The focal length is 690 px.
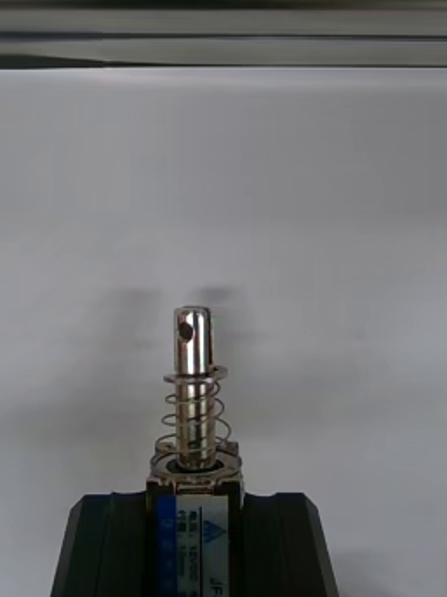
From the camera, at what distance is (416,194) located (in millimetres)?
109

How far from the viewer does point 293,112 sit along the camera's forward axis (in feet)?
0.326

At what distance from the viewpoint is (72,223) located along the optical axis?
0.104m

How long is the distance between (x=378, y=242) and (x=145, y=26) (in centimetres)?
5.6

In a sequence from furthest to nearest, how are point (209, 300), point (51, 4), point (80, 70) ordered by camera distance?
point (209, 300)
point (80, 70)
point (51, 4)

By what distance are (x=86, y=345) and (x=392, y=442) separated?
60 mm

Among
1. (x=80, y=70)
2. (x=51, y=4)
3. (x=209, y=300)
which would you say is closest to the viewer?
(x=51, y=4)

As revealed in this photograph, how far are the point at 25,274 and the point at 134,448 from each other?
39 millimetres

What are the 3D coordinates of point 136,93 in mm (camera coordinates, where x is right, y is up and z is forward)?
(-12, 29, 95)

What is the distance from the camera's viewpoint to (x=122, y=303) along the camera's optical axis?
0.366 feet

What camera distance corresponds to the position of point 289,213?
0.352 ft

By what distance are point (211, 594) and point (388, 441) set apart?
0.048m

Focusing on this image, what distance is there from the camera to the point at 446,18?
71 millimetres

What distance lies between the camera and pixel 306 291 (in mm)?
115

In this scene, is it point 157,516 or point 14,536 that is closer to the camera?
point 157,516

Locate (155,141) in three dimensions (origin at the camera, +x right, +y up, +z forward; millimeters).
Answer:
(-10, 23, 99)

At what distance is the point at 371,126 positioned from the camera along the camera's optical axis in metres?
0.102

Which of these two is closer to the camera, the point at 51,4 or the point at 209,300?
the point at 51,4

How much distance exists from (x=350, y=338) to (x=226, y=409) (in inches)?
0.98

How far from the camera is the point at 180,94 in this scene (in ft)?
0.315

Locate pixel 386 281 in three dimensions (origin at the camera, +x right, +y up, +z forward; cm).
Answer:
(2.7, 0.3, 11.6)

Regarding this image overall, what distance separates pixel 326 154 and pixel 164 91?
0.087 ft

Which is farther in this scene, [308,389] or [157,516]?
[308,389]
